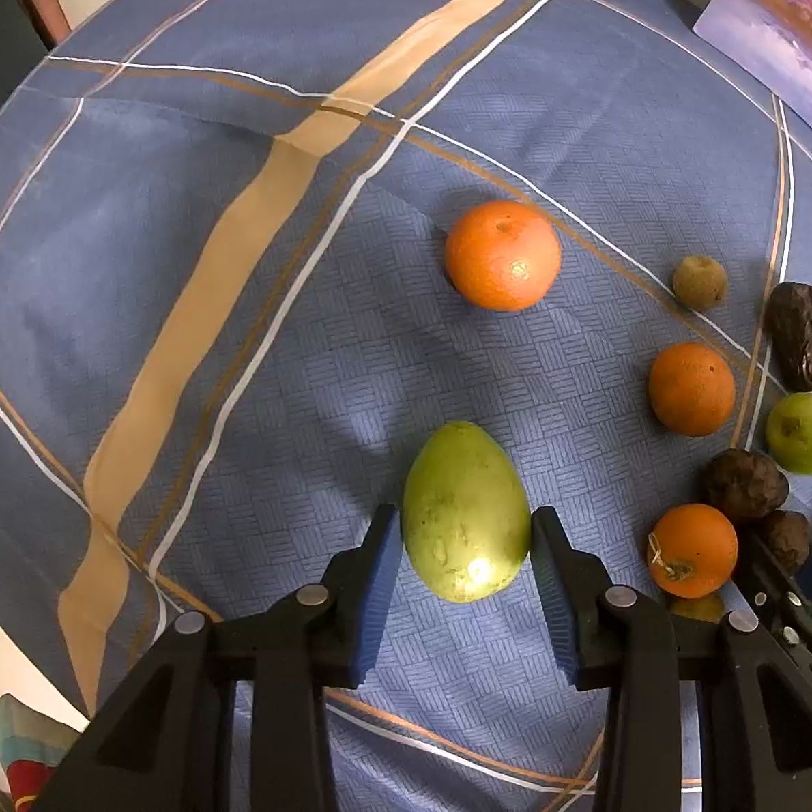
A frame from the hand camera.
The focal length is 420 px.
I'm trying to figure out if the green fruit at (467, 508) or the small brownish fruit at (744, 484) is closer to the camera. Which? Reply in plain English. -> The green fruit.
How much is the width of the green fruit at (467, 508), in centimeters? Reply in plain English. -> Best guess: 3.5 cm.
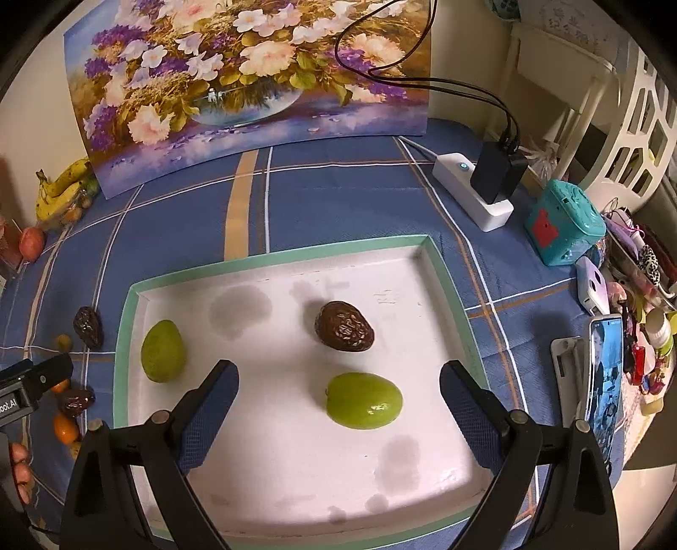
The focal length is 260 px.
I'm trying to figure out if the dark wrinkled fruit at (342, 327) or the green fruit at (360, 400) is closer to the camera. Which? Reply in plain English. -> The green fruit.
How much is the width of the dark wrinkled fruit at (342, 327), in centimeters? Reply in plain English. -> Best guess: 4.5 cm.
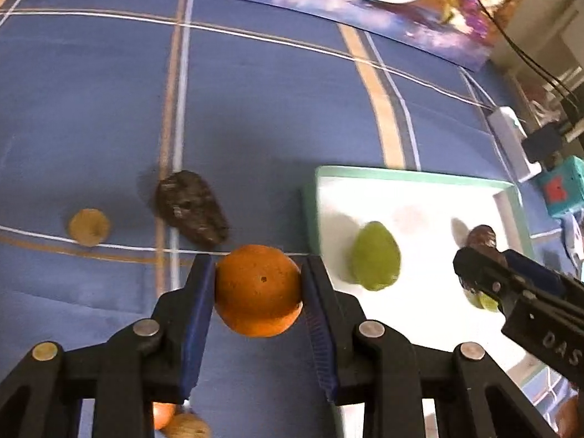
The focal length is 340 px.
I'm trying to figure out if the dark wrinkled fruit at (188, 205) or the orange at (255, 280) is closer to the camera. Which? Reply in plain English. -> The orange.
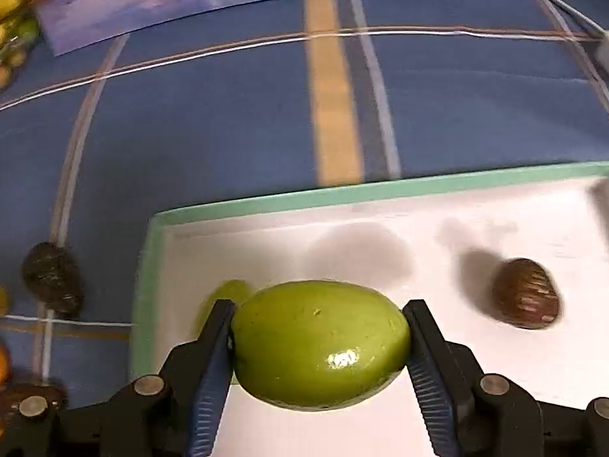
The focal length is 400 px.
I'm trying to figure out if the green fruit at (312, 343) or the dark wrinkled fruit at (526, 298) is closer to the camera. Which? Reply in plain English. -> The green fruit.
